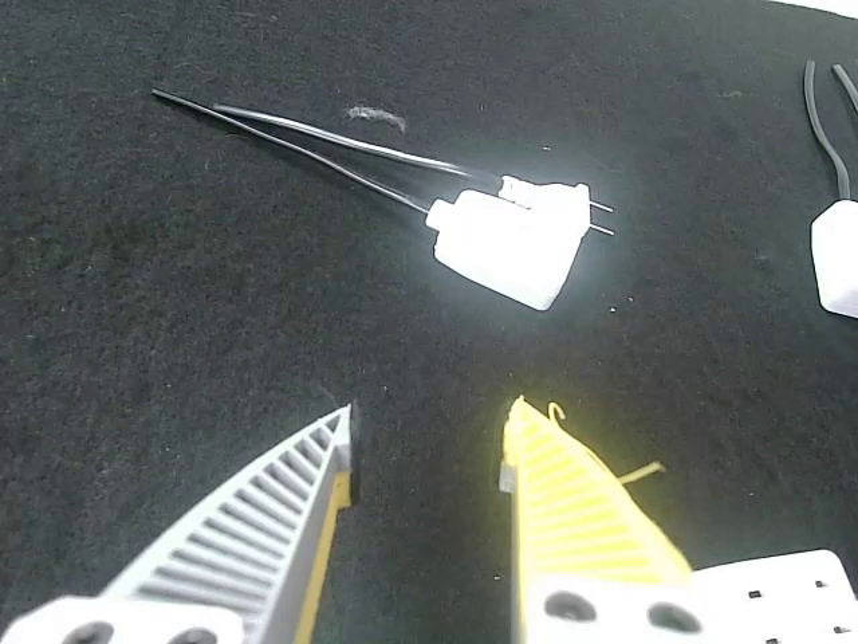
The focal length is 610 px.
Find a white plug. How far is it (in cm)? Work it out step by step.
Location: (835, 227)
Opposite edges: (834, 204), (834, 311)
Apparent size = 311 − 204 = 107 px
Real size ≈ 4.6 cm
Distance = focal length × real size ÷ apparent size = 610 × 4.6 ÷ 107 = 26.2 cm
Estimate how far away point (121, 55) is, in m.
0.262
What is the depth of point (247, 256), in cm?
22.1
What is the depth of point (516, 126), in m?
0.279
